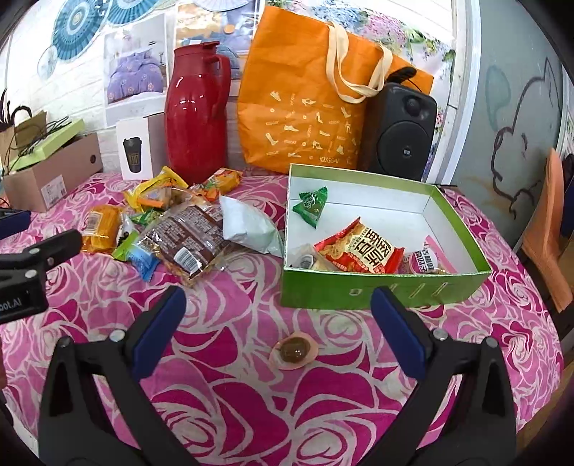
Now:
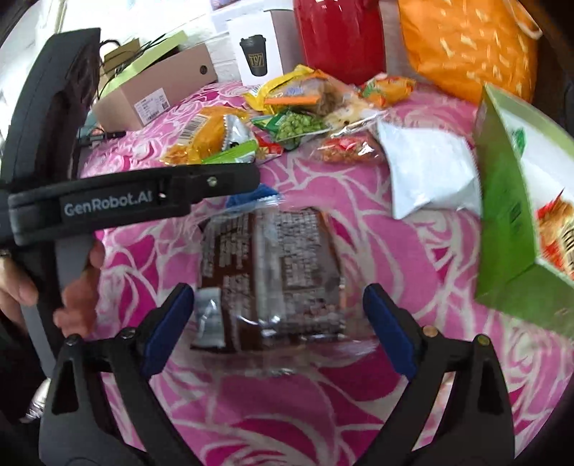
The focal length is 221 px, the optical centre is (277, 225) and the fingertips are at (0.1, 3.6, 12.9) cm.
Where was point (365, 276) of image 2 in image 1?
[201, 304]
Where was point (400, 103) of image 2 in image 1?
[232, 190]
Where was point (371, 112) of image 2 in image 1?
[206, 204]
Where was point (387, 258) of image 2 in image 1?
[216, 293]
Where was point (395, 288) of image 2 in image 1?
[220, 307]
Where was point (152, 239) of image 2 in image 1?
[75, 302]
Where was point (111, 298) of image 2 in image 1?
[53, 344]
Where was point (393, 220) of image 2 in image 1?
[219, 272]
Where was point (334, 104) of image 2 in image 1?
[180, 203]
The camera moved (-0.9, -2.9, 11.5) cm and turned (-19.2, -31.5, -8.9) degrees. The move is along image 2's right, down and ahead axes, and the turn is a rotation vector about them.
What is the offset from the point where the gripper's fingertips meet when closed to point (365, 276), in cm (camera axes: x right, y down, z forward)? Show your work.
Same point in image 1: (201, 304)
Lens distortion: too large to triangulate
Estimated depth ≈ 12.2 cm
Right of the camera ≈ 5.2 cm
Down from the camera ≈ 3.1 cm
From the fingertips = (right, down, depth) − fingertips = (5.2, 3.1, 12.2) − (0.1, 3.6, 12.9) = (5.1, -0.5, -0.7) cm
Between the fingers? no
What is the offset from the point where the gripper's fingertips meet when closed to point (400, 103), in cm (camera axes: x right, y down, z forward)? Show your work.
Same point in image 1: (232, 190)
Lens distortion: too large to triangulate
Estimated depth ≈ 21.6 cm
Right of the camera ≈ 15.6 cm
Down from the camera ≈ -15.5 cm
From the fingertips = (right, down, depth) − fingertips = (15.6, -15.5, 21.6) − (0.1, 3.6, 12.9) = (15.5, -19.1, 8.7) cm
Between the fingers? no
